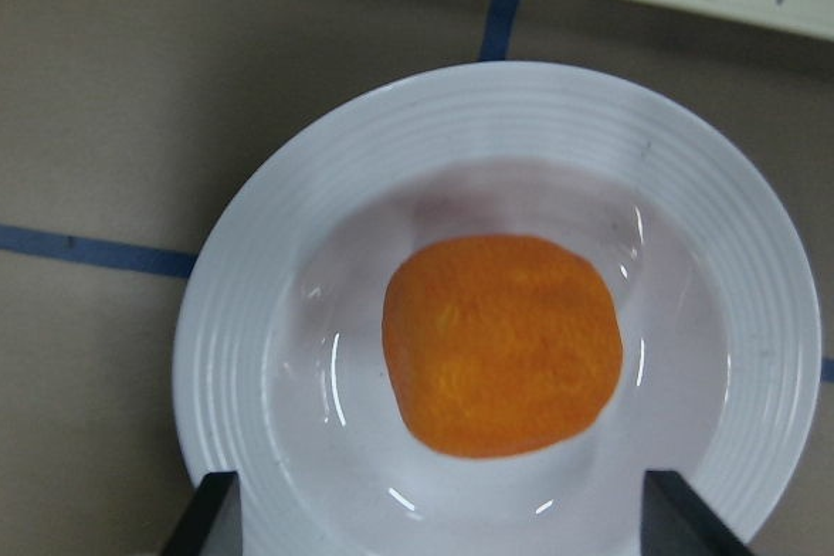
In its own frame, the gripper should go toward the orange by 0.020 m right and 0.030 m up.
To line the gripper up with the plate at (580, 158), it needs to move 0.050 m right.
The z-distance from the camera to the orange is 0.180 m.
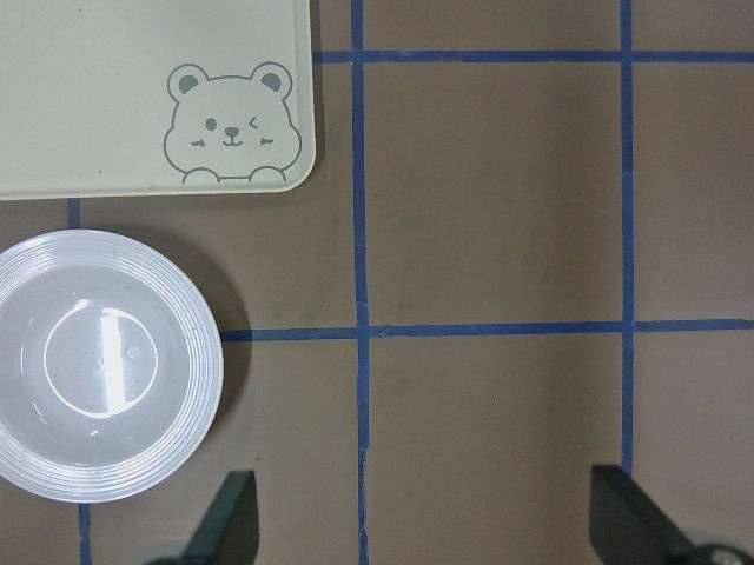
To line the gripper up with the plate at (111, 352), it needs to move 0.241 m left.
The z-distance from the camera to the plate at (111, 352) is 0.467 m.
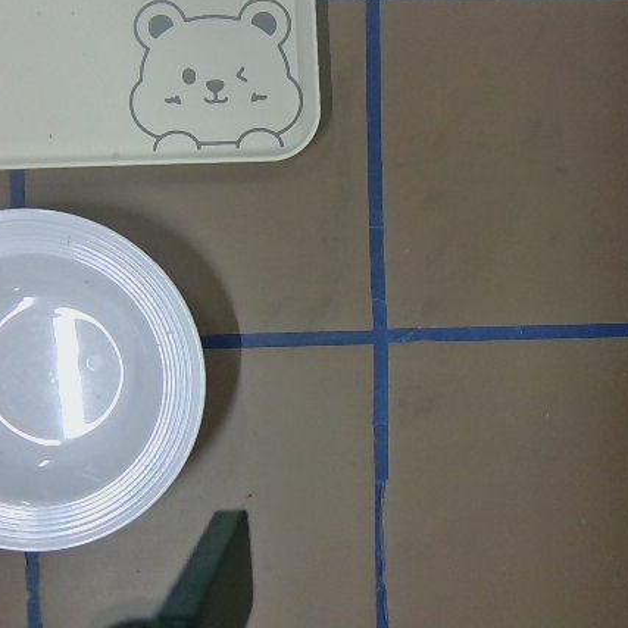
To line the gripper up with the plate at (68, 356), it needs to move 0.240 m left.
The z-distance from the camera to the plate at (68, 356) is 0.465 m.
